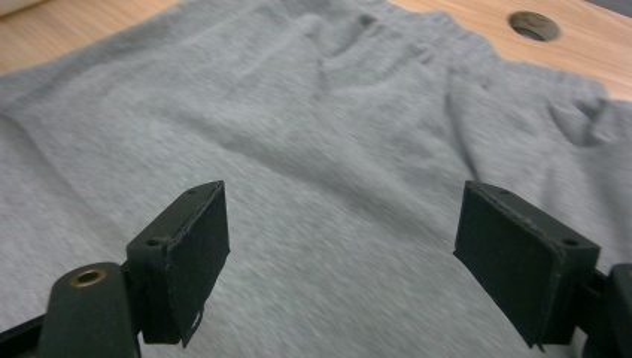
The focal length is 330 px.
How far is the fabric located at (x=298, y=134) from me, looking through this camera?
Approximately 220 millimetres.

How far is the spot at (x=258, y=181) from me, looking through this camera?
Approximately 202 millimetres.

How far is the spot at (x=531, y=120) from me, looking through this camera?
Approximately 221 millimetres.

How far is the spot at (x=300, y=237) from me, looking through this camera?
Approximately 184 millimetres.

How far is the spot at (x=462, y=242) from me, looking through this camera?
Approximately 98 millimetres.

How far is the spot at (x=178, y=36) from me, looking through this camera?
Approximately 277 millimetres.

